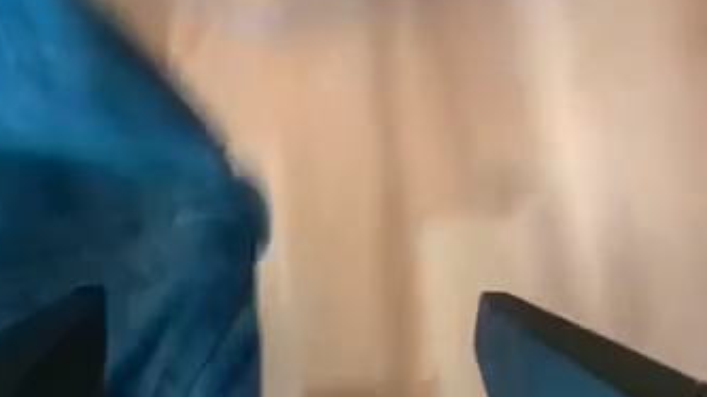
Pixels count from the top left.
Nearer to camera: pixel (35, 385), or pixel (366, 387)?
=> pixel (35, 385)
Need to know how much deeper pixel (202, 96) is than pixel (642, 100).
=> 4.7 cm
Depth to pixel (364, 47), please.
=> 24.6 cm
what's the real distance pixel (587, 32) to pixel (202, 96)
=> 13.5 cm
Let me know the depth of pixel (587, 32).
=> 22.4 cm
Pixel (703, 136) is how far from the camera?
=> 20.7 cm
